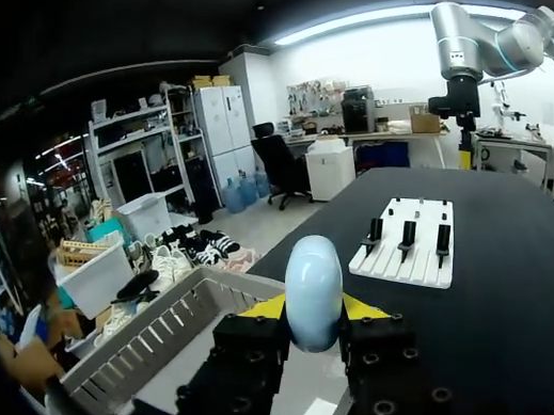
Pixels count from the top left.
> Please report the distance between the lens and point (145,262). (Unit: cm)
about 94.2 cm
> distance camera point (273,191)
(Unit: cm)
about 335.8 cm
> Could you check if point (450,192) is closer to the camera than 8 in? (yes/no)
no
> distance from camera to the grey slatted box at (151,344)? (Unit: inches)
about 8.3 in
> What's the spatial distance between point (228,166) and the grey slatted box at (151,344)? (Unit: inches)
about 133.0 in
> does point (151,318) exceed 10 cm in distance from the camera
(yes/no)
yes
